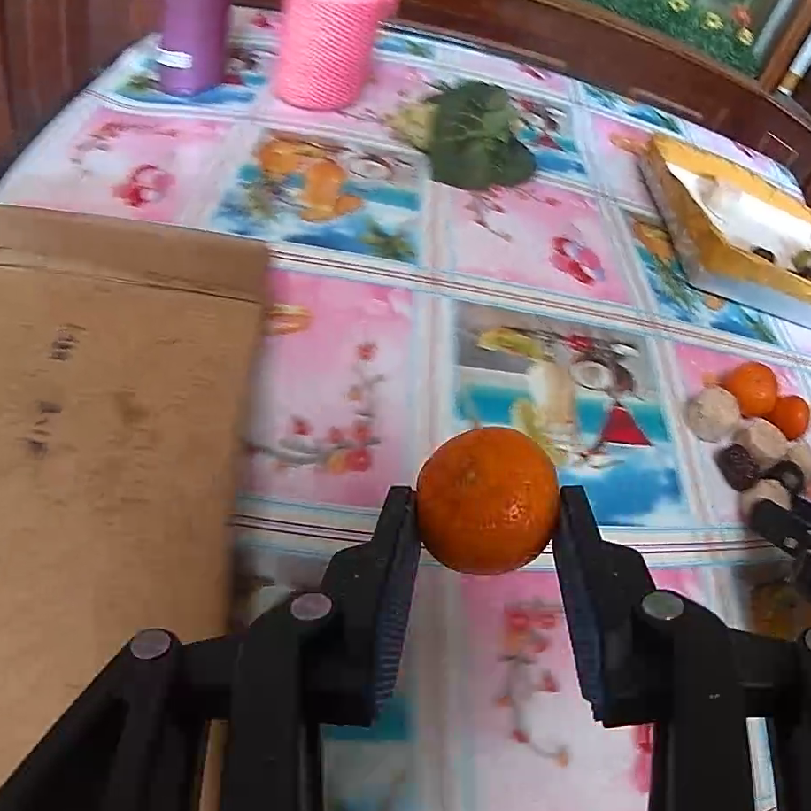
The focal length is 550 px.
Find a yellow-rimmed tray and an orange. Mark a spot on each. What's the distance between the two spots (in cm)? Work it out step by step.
Yellow-rimmed tray: at (718, 268), depth ≈ 37.3 cm
Orange: at (487, 491), depth ≈ 11.1 cm
Difference in the image plane ≈ 19.5 cm
Depth difference = 37.3 - 11.1 = 26.2 cm
Straight-line distance = √(difference in the image plane² + depth difference²) = √(19.5² + 26.2²) = 32.7 cm
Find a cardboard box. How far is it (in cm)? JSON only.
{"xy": [29, 440], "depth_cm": 16.7}
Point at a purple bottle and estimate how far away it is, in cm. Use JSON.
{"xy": [202, 28], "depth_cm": 32.2}
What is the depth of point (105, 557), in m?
0.16
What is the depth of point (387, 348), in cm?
26.8
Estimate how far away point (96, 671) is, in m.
0.13
